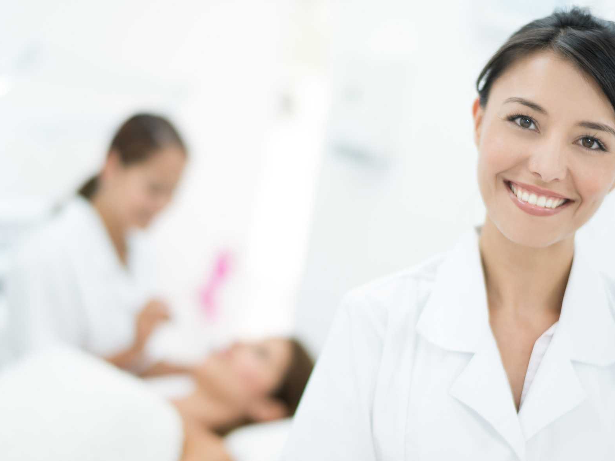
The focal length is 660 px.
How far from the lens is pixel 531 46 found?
81 centimetres

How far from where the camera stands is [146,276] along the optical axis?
7.34ft

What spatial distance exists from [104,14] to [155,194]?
143 centimetres

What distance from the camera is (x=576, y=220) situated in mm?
824

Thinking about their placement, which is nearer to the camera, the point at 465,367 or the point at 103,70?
the point at 465,367

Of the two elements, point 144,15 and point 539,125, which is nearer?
point 539,125

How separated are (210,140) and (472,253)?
104 inches

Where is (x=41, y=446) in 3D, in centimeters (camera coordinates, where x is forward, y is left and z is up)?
(136, 53, -43)

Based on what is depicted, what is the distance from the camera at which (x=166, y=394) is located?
203 centimetres

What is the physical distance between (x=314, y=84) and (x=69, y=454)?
233cm

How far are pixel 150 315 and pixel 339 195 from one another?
709mm

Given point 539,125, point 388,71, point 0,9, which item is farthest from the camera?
point 0,9

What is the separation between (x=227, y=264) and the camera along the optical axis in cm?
344

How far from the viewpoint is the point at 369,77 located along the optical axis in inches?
71.5

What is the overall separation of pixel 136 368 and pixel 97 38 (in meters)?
1.63

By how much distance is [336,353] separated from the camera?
90cm

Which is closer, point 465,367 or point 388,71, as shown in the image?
point 465,367

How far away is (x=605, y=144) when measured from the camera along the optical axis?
798 millimetres

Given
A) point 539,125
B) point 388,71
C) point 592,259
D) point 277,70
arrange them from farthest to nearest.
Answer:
point 277,70, point 388,71, point 592,259, point 539,125

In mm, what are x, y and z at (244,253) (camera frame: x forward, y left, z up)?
(3612, 339, -127)

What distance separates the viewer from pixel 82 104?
3.16 metres

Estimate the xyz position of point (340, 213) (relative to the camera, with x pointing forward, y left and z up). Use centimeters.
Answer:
(201, -10, 5)

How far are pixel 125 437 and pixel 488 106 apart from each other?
1.08 metres
